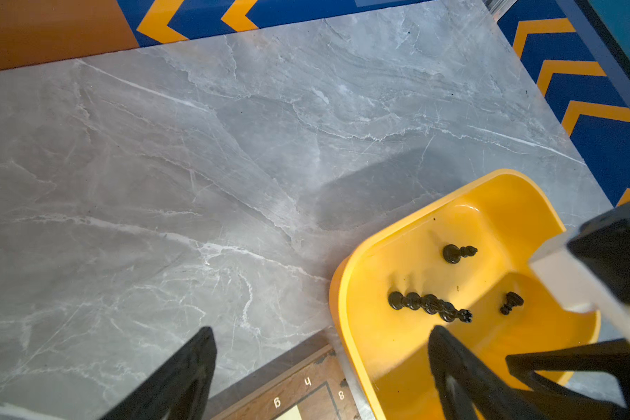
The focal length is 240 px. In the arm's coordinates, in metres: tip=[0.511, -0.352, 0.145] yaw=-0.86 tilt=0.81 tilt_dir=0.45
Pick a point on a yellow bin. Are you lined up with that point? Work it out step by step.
Yellow bin: pixel (498, 215)
Where the gripper would land if lowered straight down: (284, 312)
Gap right in the image ≈ 0.242 m
Gap up in the image ≈ 0.093 m
Image right, in the arm's axes = (cos(yaw), sin(yaw)) = (cos(-0.86), sin(-0.86)) = (0.652, -0.758)
Image up, in the arm's axes = (-sin(yaw), cos(yaw)) = (0.758, 0.652)
Move = gap right × image right + gap up × image up = 0.242 × (0.652, -0.758) + 0.093 × (0.758, 0.652) = (0.228, -0.123) m
Goal = tip + move = (0.511, -0.352) + (0.228, -0.123) = (0.739, -0.475) m
Length of the move = √(0.228² + (-0.123)²) = 0.259 m
Lined up (within 0.02 m)? 0.259 ≥ 0.02, so no
